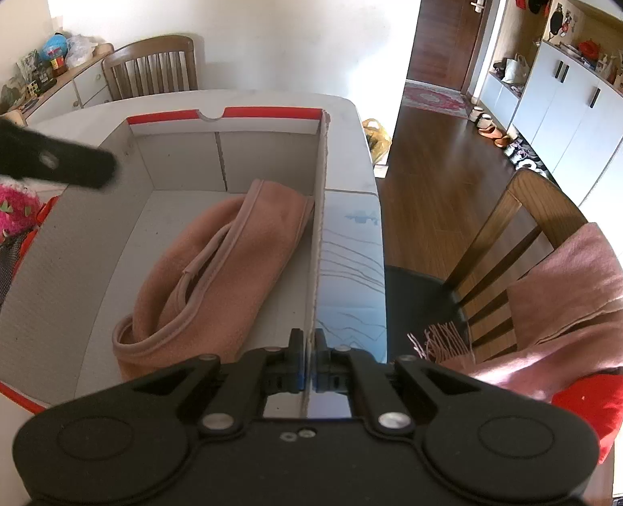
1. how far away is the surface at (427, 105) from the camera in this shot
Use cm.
237.3 cm
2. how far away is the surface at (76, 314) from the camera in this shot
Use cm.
20.7 cm
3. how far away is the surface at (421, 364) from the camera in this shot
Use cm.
8.9 cm
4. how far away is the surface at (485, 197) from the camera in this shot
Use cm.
166.9 cm
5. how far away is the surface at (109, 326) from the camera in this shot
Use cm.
24.3 cm
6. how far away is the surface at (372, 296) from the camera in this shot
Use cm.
28.7 cm
